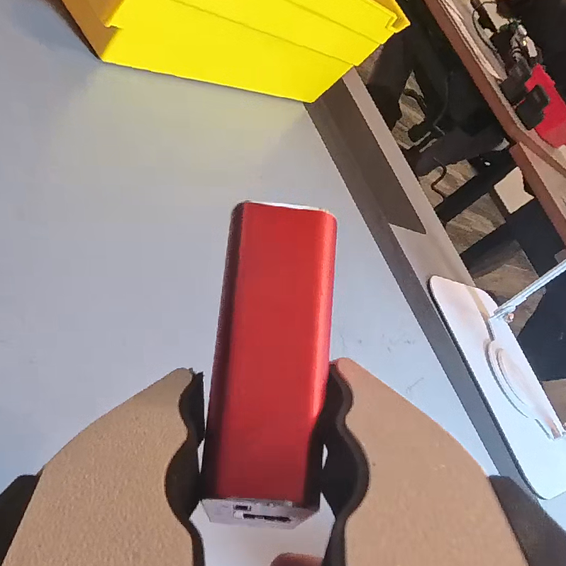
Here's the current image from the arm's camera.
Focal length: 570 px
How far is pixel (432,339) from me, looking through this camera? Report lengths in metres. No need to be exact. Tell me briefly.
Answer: Pixel (432,339) lies at roughly 0.48 metres from the camera.
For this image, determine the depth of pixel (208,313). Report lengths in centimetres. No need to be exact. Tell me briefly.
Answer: Looking through the camera, pixel (208,313) is about 29 centimetres away.
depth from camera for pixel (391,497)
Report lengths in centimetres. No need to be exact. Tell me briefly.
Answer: The camera is separated from pixel (391,497) by 8 centimetres.
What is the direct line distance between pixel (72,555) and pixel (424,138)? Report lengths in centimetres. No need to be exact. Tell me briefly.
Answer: A straight line from pixel (72,555) to pixel (424,138) would be 291 centimetres long.
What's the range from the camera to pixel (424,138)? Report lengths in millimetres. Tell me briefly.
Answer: The z-distance from the camera to pixel (424,138) is 2830 millimetres.
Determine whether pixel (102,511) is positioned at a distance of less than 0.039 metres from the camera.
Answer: no
